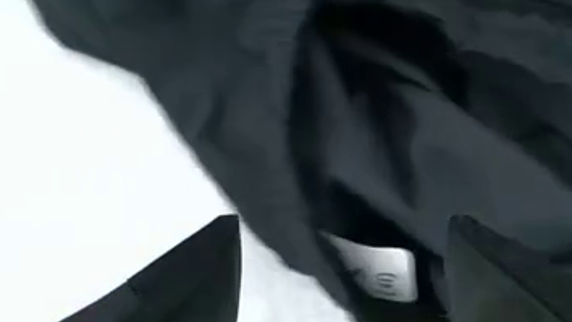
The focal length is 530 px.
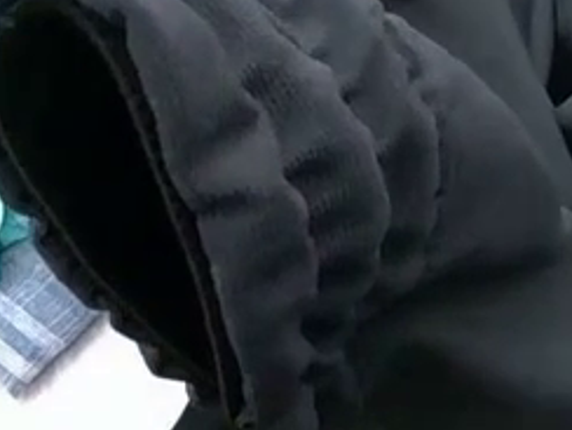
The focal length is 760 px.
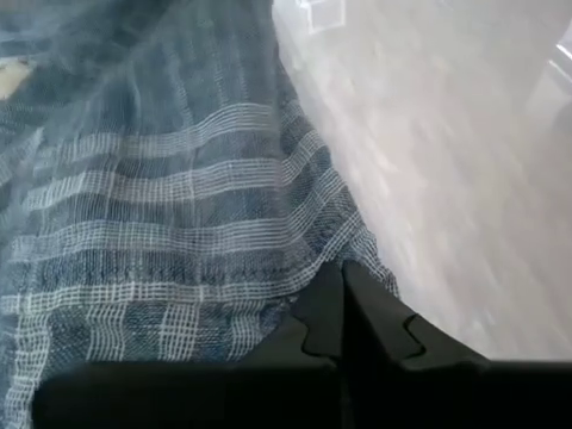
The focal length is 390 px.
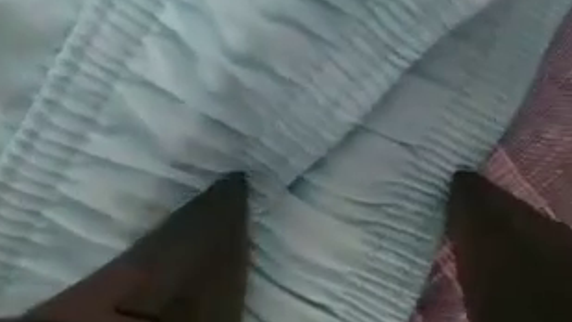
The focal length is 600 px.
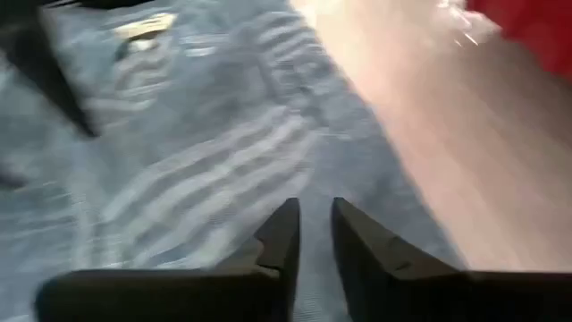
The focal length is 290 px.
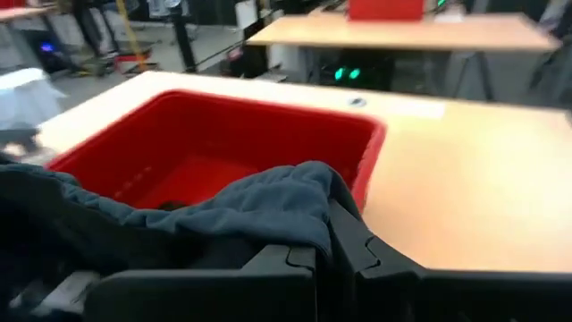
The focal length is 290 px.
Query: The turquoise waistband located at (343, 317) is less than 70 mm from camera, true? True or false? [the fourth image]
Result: False.
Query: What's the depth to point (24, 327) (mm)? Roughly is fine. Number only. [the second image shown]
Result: 325
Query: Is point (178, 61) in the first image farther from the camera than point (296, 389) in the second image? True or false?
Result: True.
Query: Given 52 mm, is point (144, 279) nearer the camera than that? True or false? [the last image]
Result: True.
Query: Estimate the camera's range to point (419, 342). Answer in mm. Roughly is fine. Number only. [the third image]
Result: 63
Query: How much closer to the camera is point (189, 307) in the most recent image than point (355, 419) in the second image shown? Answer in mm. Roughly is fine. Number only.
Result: 51
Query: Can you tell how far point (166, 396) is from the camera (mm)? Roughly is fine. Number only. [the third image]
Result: 35
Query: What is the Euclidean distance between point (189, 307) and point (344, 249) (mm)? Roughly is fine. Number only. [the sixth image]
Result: 42
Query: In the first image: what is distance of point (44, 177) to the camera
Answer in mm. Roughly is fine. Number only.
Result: 297
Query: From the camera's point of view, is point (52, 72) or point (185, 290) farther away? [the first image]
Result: point (52, 72)
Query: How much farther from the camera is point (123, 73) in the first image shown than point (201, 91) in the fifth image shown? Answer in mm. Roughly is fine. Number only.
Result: 83
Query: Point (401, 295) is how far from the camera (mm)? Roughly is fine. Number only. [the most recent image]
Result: 43
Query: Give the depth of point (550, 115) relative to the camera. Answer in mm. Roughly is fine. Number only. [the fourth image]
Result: 98
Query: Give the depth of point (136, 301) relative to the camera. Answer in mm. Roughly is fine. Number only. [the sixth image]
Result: 35
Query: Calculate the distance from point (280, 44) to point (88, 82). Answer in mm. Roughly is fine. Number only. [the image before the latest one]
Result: 147
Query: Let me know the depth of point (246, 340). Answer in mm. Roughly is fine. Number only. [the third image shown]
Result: 109
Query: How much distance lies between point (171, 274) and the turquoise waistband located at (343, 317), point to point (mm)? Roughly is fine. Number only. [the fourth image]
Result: 48
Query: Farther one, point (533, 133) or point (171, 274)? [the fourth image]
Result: point (533, 133)
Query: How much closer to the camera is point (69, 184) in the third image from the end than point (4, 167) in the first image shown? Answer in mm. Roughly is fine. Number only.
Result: 198
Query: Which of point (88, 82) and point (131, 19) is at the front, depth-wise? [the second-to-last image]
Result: point (88, 82)
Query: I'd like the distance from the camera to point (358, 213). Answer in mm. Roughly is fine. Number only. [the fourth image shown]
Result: 106
